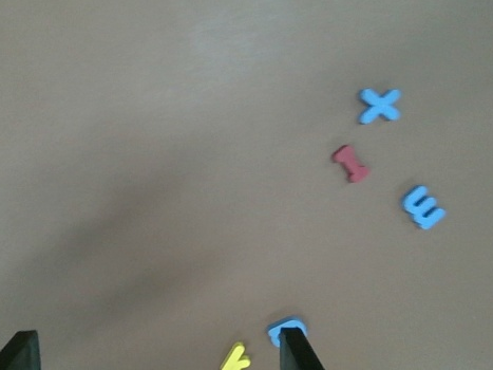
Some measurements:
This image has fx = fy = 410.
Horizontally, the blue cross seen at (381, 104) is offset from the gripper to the right.
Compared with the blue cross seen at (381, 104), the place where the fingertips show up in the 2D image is lower.
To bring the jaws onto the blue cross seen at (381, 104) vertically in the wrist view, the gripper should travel 0.107 metres up.
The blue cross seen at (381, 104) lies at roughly 0.341 metres from the camera.
